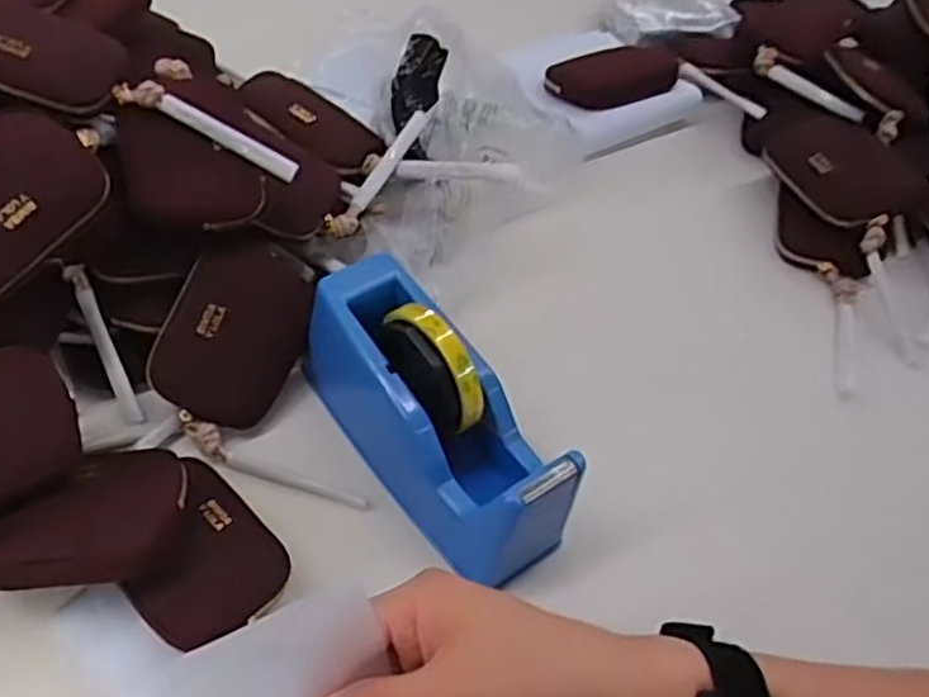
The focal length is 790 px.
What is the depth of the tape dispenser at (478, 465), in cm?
48.8
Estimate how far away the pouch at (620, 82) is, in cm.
75.3
